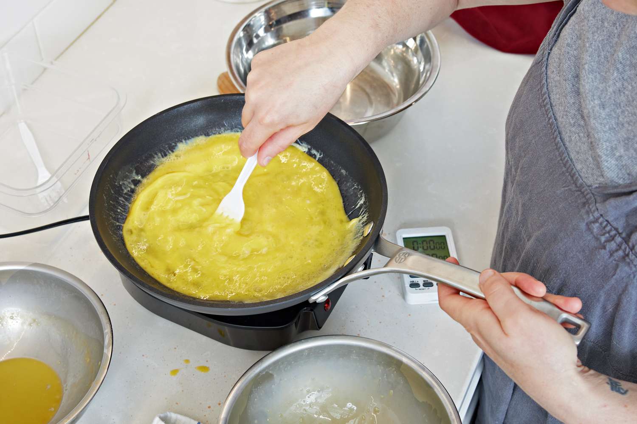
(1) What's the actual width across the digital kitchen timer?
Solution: Roughly 68 mm.
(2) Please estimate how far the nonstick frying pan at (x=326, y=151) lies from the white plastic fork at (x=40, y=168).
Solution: Roughly 319 mm.
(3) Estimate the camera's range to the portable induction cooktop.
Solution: Roughly 781 mm.
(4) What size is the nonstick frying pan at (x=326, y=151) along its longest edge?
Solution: Roughly 516 mm.
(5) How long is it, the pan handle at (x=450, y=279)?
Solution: Roughly 222 mm.
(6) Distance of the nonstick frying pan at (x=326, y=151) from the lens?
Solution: Roughly 909 mm.
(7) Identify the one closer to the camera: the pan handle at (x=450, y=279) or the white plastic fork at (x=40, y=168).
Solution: The pan handle.
